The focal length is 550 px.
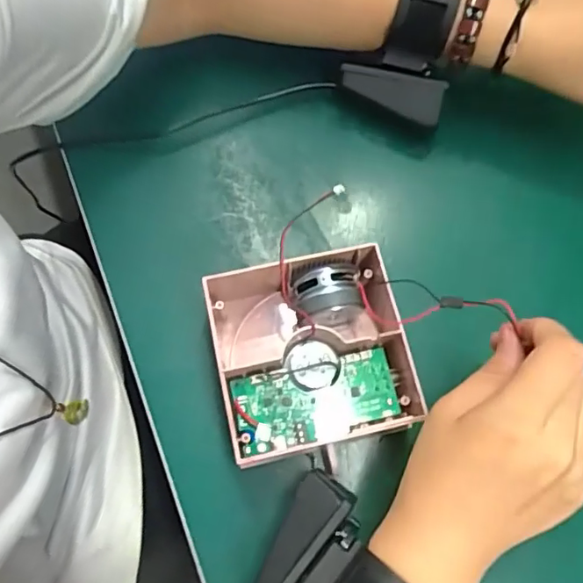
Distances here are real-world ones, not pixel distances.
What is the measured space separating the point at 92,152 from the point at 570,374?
310 millimetres

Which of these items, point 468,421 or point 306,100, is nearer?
point 468,421

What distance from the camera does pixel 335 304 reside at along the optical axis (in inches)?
11.64

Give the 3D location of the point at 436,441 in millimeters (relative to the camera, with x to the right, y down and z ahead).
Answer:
(64, 66, 242)

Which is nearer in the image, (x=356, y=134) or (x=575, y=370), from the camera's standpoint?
(x=575, y=370)

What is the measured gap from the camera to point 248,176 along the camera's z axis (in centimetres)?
37.2

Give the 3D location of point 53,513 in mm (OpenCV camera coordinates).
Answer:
(-175, 163, 404)

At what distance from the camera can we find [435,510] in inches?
9.22

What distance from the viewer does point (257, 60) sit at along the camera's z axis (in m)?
0.369

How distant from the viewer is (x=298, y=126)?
14.83 inches

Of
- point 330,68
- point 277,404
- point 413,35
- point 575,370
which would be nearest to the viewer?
point 575,370

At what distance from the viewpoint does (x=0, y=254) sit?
0.977 feet

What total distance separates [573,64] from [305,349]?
8.81 inches

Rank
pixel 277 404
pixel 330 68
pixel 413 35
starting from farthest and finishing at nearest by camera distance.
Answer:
pixel 330 68, pixel 413 35, pixel 277 404

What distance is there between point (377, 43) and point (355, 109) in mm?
44

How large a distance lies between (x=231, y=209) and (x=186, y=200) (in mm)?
30

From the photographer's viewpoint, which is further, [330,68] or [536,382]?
[330,68]

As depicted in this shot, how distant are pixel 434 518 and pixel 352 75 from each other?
0.270m

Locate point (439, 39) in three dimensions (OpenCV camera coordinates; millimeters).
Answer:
(88, -150, 327)

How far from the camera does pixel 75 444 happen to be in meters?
0.422

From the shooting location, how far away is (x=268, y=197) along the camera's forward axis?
1.213 feet

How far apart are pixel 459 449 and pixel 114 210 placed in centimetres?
25.8

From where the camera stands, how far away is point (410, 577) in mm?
234
